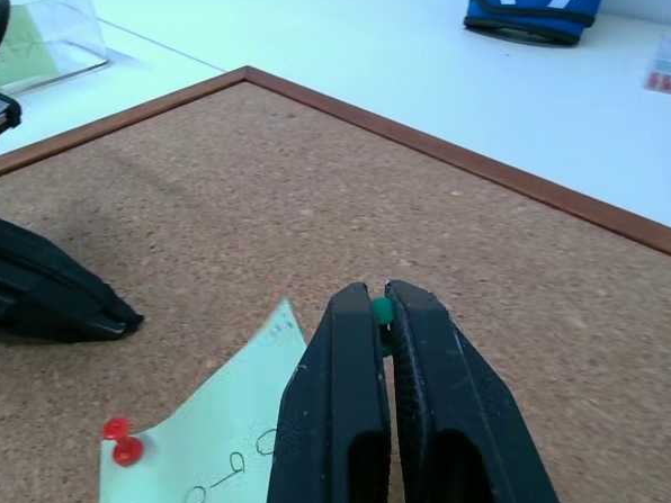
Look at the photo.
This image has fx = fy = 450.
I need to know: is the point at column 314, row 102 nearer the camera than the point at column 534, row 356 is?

no

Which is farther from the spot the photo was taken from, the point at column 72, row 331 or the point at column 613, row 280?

Of the point at column 72, row 331 and the point at column 613, row 280, the camera is farther from the point at column 613, row 280.

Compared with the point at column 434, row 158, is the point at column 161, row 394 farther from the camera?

no

